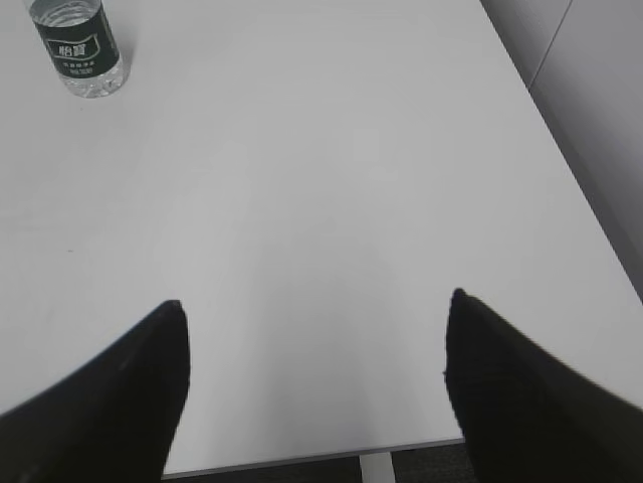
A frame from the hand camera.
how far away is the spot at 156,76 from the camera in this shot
0.496 m
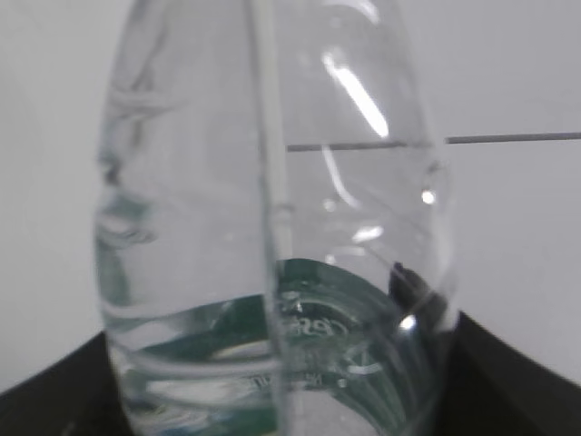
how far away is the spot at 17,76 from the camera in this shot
0.250 m
